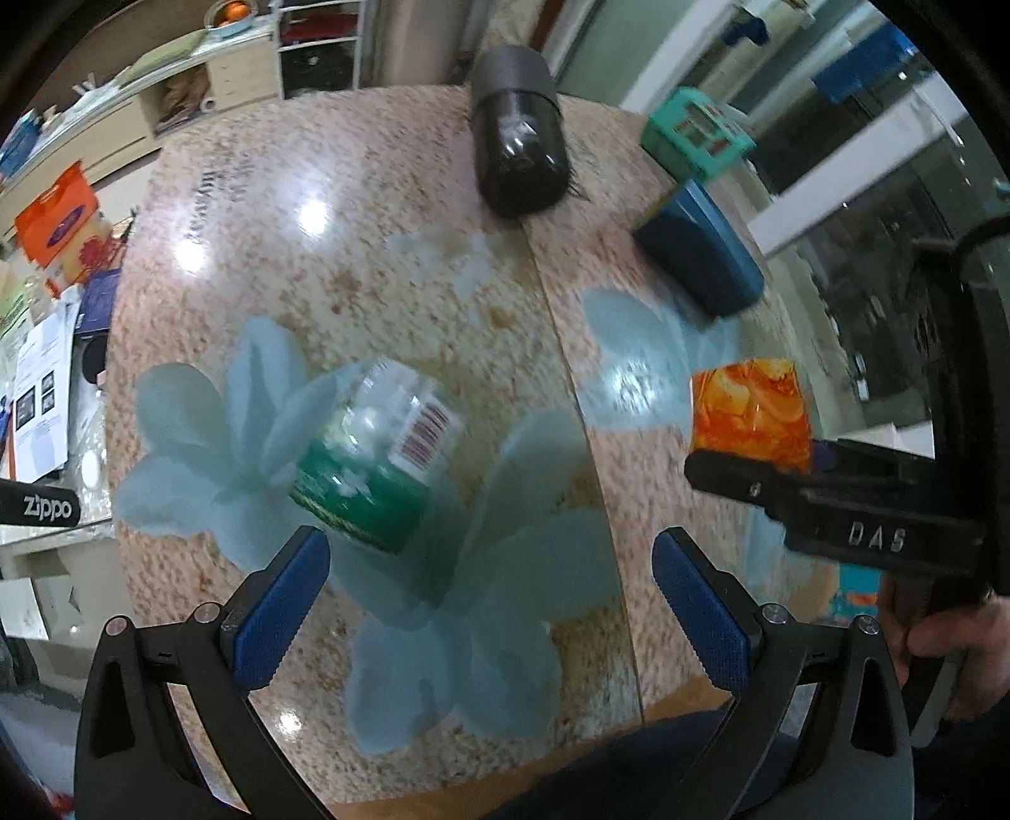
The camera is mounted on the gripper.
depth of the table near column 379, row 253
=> 23.0 centimeters
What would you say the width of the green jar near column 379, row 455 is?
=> 5.2 centimeters
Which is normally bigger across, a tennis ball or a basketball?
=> A basketball
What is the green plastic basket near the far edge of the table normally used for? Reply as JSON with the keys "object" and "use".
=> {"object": "green plastic basket", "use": "holding and carrying small items"}
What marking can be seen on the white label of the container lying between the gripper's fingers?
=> The white label has a barcode printed on it.
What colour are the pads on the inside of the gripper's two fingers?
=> The pads on the gripper's fingers are blue.
